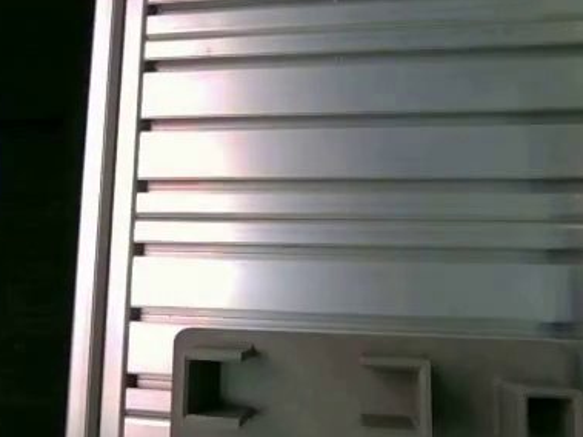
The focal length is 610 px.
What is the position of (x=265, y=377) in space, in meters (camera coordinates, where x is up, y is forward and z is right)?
(-0.090, 0.348, -0.015)

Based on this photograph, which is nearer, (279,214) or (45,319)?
(279,214)

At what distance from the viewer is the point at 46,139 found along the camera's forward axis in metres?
1.150

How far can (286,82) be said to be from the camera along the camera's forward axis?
0.363 metres

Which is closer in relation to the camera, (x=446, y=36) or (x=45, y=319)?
(x=446, y=36)

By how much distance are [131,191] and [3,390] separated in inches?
37.11

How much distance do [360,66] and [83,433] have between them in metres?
0.271

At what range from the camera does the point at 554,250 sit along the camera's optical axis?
36.0 cm

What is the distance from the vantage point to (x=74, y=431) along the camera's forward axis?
0.352 meters

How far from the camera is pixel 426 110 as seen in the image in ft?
1.191

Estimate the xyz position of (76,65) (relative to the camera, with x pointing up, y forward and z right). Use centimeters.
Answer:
(30.9, 117.7, -43.4)

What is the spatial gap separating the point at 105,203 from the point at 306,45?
0.507 ft

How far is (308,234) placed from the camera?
360mm

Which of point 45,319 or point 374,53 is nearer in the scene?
point 374,53

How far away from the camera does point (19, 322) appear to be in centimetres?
112.2

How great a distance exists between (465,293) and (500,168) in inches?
2.92

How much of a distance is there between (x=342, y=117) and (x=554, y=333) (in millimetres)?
169

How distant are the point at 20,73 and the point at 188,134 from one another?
0.981 metres

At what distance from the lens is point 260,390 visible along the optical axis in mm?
348

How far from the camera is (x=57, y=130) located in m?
1.153

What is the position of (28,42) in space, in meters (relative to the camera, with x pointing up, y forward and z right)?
(0.361, 1.181, -0.537)
